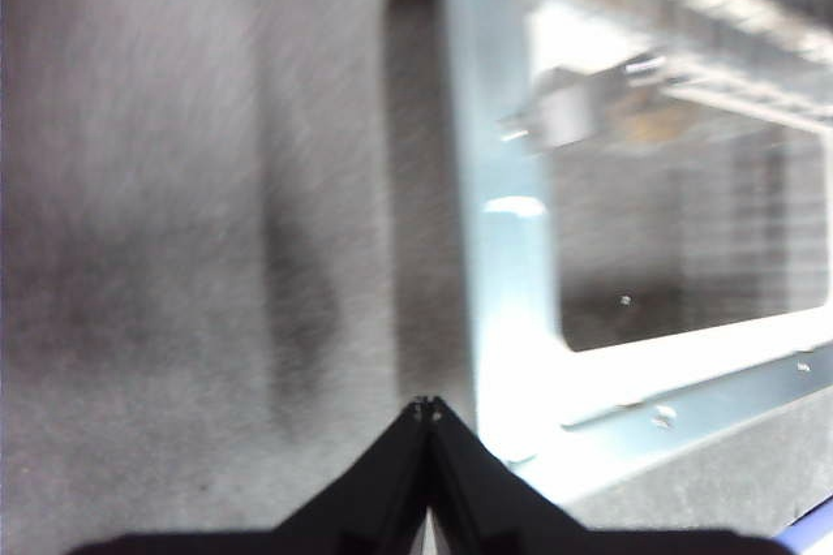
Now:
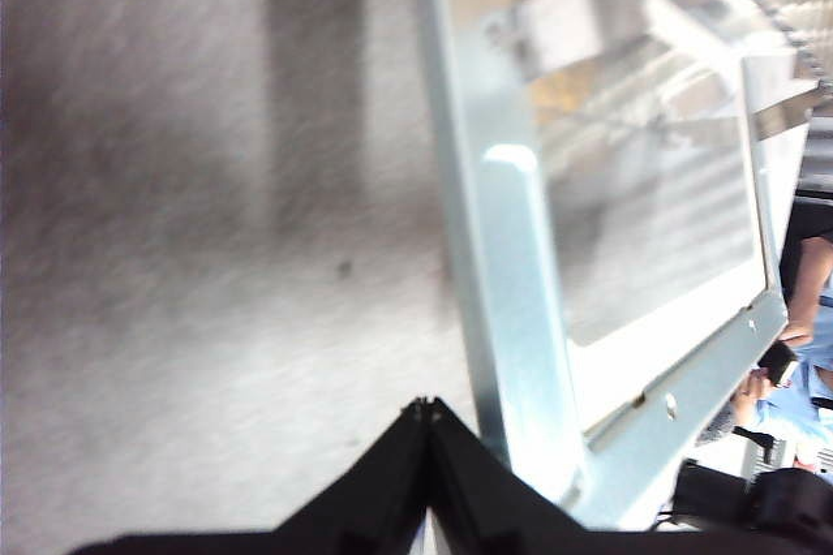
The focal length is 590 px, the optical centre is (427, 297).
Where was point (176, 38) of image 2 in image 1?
[362, 143]
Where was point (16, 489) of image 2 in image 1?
[255, 462]
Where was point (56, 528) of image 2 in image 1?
[279, 498]
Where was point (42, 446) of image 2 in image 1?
[273, 431]
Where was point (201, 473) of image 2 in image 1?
hidden
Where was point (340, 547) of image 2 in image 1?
on the gripper
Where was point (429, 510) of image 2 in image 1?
on the gripper
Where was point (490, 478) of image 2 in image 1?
on the gripper
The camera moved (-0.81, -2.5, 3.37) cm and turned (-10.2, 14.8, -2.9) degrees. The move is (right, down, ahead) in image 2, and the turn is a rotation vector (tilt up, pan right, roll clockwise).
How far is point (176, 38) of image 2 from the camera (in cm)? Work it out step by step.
In image 1: (362, 143)
Lens distortion: small
With the camera's turn undone = (362, 143) rotated by (10.2, -14.8, 2.9) degrees = (201, 1)
Parallax in y = 1 - 38 = -37 px
Pixels from centre = 1 - 297 = -296 px
Depth = (focal length * move down - pixels from centre * move ahead) / parallax = (590 * (-2.5) - (-296) * 3.37) / (-37) = (-1475 - (-997.52)) / (-37) = -477.48 / (-37) = 12.9 cm
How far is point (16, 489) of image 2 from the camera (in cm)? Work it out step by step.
In image 1: (255, 462)
Lens distortion: small
With the camera's turn undone = (255, 462) rotated by (10.2, -14.8, 2.9) degrees = (75, 352)
Parallax in y = 352 - 489 = -137 px
Pixels from centre = 352 - 297 = 55 px
Depth = (focal length * move down - pixels from centre * move ahead) / parallax = (590 * (-2.5) - 55 * 3.37) / (-137) = (-1475 - 185.35) / (-137) = -1660.35 / (-137) = 12.1 cm
